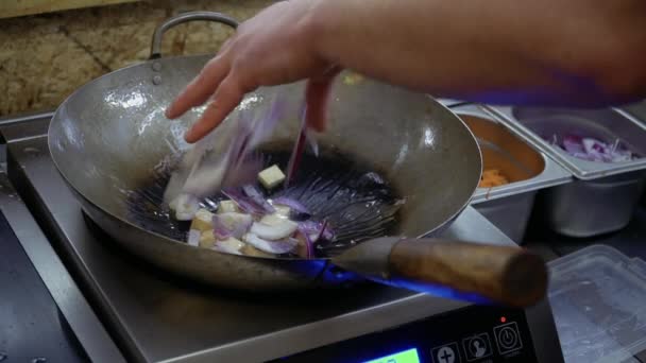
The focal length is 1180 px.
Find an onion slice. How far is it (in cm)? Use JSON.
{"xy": [271, 244], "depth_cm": 85.6}
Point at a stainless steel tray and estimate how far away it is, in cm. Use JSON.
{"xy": [522, 159], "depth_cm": 120.8}
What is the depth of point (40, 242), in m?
0.87
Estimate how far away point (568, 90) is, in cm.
69.8
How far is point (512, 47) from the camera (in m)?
0.69
